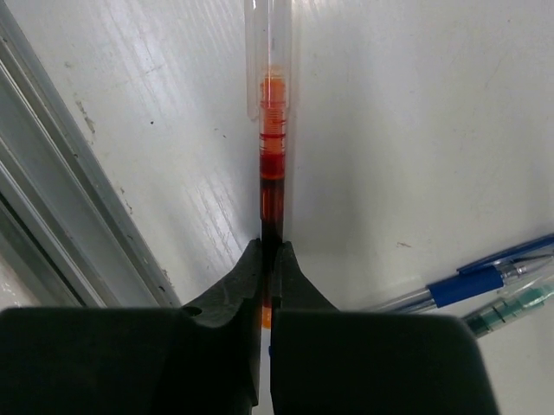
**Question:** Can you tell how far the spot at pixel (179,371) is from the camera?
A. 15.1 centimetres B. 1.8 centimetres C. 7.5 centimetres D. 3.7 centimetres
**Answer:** D.

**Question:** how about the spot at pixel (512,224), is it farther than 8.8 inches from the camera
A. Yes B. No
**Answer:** B.

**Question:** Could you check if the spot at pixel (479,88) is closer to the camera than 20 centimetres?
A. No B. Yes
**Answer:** B.

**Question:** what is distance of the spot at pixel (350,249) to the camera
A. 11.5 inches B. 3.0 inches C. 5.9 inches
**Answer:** C.

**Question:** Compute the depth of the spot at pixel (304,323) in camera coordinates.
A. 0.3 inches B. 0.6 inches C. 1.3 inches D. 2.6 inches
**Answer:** C.

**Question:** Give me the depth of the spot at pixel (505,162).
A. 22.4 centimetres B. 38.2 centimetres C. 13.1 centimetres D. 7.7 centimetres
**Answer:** C.

